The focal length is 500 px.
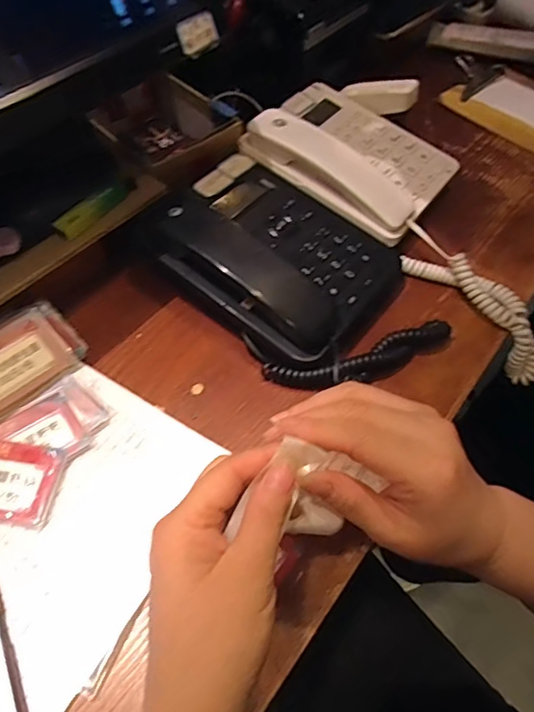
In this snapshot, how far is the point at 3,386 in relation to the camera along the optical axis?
387 millimetres

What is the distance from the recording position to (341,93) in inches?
22.97

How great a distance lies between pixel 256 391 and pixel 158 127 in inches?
14.84

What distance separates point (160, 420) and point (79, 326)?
12.7 cm

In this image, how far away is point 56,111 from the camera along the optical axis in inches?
19.25

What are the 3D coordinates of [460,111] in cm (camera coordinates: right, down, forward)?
(25.6, -32.4, 66.8)

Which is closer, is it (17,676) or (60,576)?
(17,676)

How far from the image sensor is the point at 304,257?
0.45 meters

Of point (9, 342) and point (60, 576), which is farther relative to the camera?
point (9, 342)

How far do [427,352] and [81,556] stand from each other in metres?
0.32

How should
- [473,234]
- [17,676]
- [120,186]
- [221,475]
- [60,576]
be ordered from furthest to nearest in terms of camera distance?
[473,234] > [120,186] > [60,576] > [17,676] > [221,475]

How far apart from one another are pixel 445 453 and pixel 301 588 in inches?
5.85

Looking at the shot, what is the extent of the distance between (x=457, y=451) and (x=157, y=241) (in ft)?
0.99

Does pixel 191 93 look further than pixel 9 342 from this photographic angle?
Yes

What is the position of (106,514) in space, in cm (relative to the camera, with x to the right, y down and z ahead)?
(-11.2, 11.1, 35.2)

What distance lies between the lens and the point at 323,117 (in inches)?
22.77

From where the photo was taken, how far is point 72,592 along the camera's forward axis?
324 millimetres

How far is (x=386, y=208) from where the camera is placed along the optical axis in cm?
47.1

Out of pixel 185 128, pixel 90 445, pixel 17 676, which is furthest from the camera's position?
pixel 185 128

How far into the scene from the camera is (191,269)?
427 millimetres

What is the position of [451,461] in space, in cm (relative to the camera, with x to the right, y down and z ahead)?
(8.8, 5.0, 24.1)

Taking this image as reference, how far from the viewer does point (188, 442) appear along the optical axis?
37.7 centimetres

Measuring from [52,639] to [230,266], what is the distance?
27.8 cm
